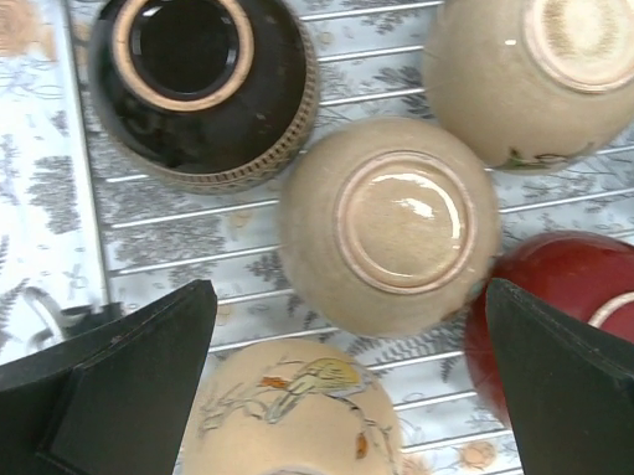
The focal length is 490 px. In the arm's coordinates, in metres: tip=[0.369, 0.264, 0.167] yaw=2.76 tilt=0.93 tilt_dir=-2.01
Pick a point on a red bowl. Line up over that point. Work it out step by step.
Red bowl: pixel (599, 279)
Spot straight below the gripper: (342, 283)
Offset right in the image: about 0.113 m
Offset up in the image: about 0.001 m
Image right, in the arm's axes = (cos(yaw), sin(yaw)) = (cos(2.76), sin(2.76)) = (-0.928, 0.372)
Image up, in the arm's axes = (-sin(yaw), cos(yaw)) = (-0.372, -0.928)
Move = offset right * image right + offset up * image up = 0.113 * (-0.928, 0.372) + 0.001 * (-0.372, -0.928) = (-0.105, 0.041) m
New position = tip + move = (0.369, 0.264) + (-0.105, 0.041) = (0.264, 0.305) m
Distance to move = sqrt((-0.105)^2 + 0.041^2) = 0.113 m
Lined up before moving (within 0.02 m)? 0.113 >= 0.02, so no
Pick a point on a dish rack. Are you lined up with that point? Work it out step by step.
Dish rack: pixel (96, 223)
Spot straight below the gripper: (342, 283)
Offset right in the image: about -0.113 m
Offset up in the image: about 0.026 m
Image right, in the arm's axes = (cos(yaw), sin(yaw)) = (cos(2.76), sin(2.76)) = (-0.928, 0.372)
Image up, in the arm's axes = (-sin(yaw), cos(yaw)) = (-0.372, -0.928)
Move = offset right * image right + offset up * image up = -0.113 * (-0.928, 0.372) + 0.026 * (-0.372, -0.928) = (0.095, -0.066) m
New position = tip + move = (0.369, 0.264) + (0.095, -0.066) = (0.464, 0.198) m
Distance to move = sqrt(0.095^2 + (-0.066)^2) = 0.116 m
Lined up (within 0.02 m)? 0.116 >= 0.02, so no
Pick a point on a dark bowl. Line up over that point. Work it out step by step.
Dark bowl: pixel (202, 68)
Spot straight below the gripper: (342, 283)
Offset right in the image: about -0.055 m
Offset up in the image: about 0.084 m
Image right, in the arm's axes = (cos(yaw), sin(yaw)) = (cos(2.76), sin(2.76)) = (-0.928, 0.372)
Image up, in the arm's axes = (-sin(yaw), cos(yaw)) = (-0.372, -0.928)
Move = offset right * image right + offset up * image up = -0.055 * (-0.928, 0.372) + 0.084 * (-0.372, -0.928) = (0.020, -0.098) m
New position = tip + move = (0.369, 0.264) + (0.020, -0.098) = (0.389, 0.166) m
Distance to move = sqrt(0.020^2 + (-0.098)^2) = 0.100 m
Lined up before moving (within 0.02 m)? 0.100 >= 0.02, so no
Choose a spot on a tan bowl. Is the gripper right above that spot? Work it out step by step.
Tan bowl: pixel (542, 56)
Spot straight below the gripper: (342, 283)
Offset right in the image: about 0.084 m
Offset up in the image: about 0.094 m
Image right, in the arm's axes = (cos(yaw), sin(yaw)) = (cos(2.76), sin(2.76)) = (-0.928, 0.372)
Image up, in the arm's axes = (-sin(yaw), cos(yaw)) = (-0.372, -0.928)
Move = offset right * image right + offset up * image up = 0.084 * (-0.928, 0.372) + 0.094 * (-0.372, -0.928) = (-0.113, -0.056) m
New position = tip + move = (0.369, 0.264) + (-0.113, -0.056) = (0.256, 0.208) m
Distance to move = sqrt((-0.113)^2 + (-0.056)^2) = 0.126 m
Lined up (within 0.02 m)? 0.126 >= 0.02, so no
